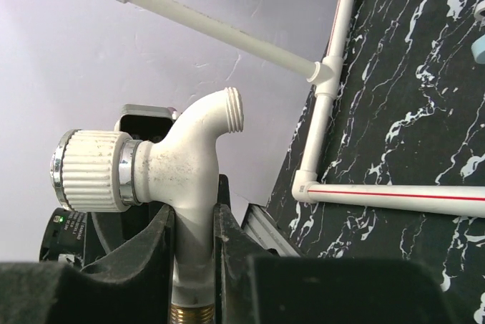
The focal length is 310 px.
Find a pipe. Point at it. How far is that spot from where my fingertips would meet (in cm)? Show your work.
Where the fingertips would meet: pixel (195, 212), depth ≈ 14.9 cm
Pipe: pixel (174, 163), depth ≈ 12.7 cm
Ahead = object depth − fingertip depth = 12.7 − 14.9 = -2.2 cm
Right of the fingertips ≈ -0.8 cm
Down from the fingertips ≈ -2.3 cm
Total distance = √(ahead² + right² + down²) = √((-2.2)² + (-0.8)² + (-2.3)²) = 3.3 cm
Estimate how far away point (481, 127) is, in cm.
27.5
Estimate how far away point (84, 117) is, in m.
0.592
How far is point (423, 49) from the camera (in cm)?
35.9
